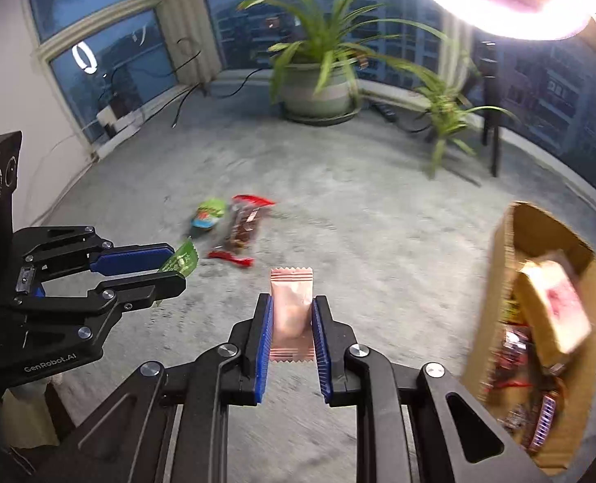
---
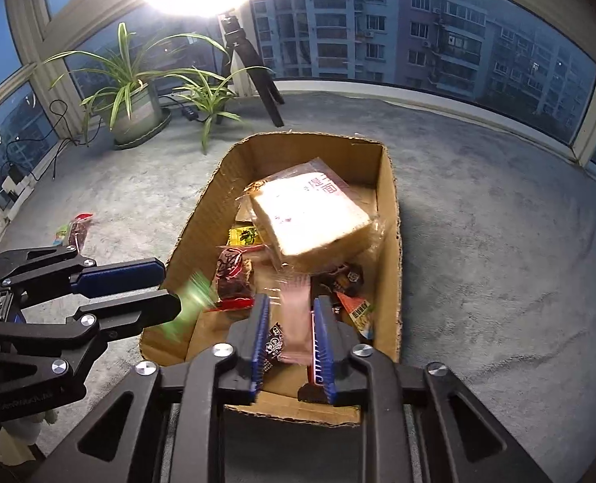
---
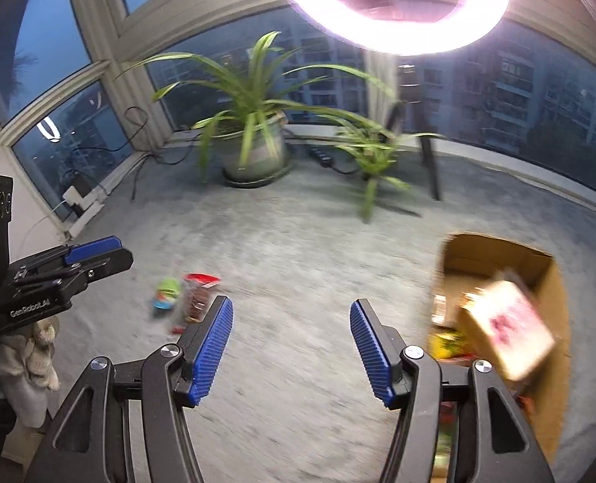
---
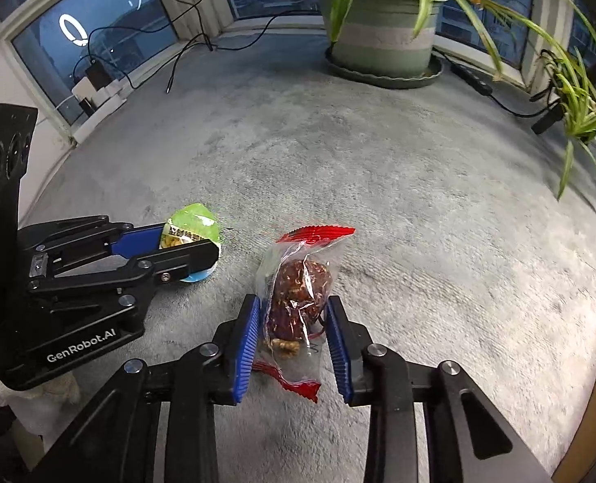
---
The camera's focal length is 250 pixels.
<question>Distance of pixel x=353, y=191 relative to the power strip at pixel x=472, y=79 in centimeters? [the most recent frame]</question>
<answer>25.6 cm</answer>
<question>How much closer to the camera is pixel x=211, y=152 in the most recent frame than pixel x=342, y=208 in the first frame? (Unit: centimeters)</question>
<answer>7.3 cm</answer>
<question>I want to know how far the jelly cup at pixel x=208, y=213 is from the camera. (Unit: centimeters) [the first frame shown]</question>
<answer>28.8 cm</answer>
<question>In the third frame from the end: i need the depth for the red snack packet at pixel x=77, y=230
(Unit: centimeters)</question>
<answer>27.9 cm</answer>
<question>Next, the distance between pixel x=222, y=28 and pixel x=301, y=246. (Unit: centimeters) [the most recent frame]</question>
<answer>65.6 cm</answer>
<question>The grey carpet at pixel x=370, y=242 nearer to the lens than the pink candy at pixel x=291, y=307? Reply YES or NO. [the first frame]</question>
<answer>NO</answer>
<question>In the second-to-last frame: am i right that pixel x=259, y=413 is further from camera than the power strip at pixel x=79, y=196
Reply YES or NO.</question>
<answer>NO</answer>
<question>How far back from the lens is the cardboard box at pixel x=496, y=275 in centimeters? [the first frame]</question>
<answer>18.2 cm</answer>
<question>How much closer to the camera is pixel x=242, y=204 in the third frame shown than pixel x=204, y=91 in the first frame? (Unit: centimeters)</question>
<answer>18.1 cm</answer>
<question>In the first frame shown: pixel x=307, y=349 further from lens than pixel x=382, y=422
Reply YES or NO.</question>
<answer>YES</answer>
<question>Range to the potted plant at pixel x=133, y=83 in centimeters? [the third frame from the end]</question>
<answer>33.2 cm</answer>
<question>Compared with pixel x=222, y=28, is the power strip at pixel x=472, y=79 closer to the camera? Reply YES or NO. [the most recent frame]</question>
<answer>YES</answer>
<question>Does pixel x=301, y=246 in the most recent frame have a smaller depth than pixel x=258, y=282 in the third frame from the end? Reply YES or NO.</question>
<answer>YES</answer>
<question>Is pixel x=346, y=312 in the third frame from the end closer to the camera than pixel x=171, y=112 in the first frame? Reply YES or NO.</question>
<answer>YES</answer>
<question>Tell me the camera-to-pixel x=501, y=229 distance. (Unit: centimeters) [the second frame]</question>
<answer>24.6 cm</answer>
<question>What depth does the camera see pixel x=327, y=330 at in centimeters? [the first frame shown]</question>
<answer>9.2 cm</answer>
